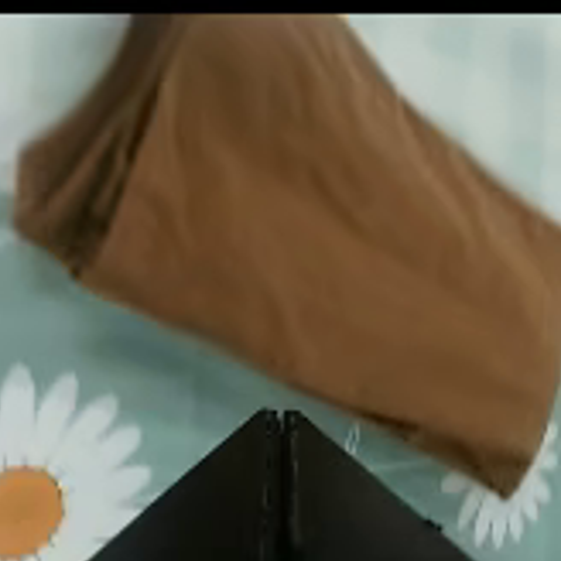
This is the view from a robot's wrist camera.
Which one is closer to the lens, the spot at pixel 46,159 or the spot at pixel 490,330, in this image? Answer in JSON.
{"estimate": "spot at pixel 46,159"}
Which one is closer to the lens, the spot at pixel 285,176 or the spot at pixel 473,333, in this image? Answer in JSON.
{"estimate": "spot at pixel 285,176"}
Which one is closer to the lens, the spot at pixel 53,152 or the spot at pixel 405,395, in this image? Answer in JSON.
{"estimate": "spot at pixel 53,152"}
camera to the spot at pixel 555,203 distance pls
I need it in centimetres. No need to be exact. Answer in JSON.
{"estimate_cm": 56}
